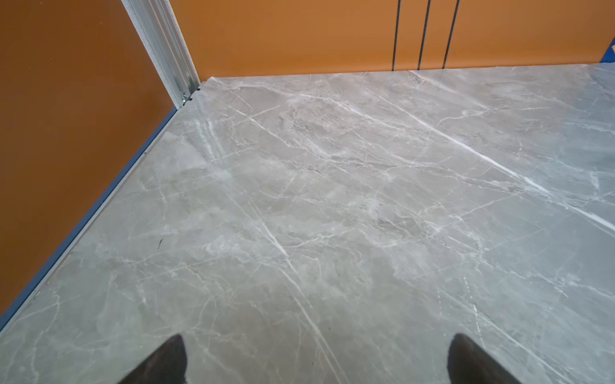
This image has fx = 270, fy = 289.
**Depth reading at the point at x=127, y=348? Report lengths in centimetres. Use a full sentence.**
The point at x=127, y=348 appears at a camera distance of 17.7 centimetres.

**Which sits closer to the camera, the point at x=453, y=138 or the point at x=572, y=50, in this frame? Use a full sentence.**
Of the point at x=453, y=138 and the point at x=572, y=50, the one in front from the camera's view is the point at x=453, y=138.

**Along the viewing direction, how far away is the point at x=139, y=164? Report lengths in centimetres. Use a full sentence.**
From the viewpoint of this photo, the point at x=139, y=164 is 30.9 centimetres away.

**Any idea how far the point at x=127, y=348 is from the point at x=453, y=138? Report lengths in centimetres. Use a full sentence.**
The distance separating the point at x=127, y=348 and the point at x=453, y=138 is roughly 31.4 centimetres.

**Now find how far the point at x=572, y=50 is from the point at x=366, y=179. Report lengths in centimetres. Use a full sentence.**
Going straight from the point at x=366, y=179 to the point at x=572, y=50 covers 36.8 centimetres.

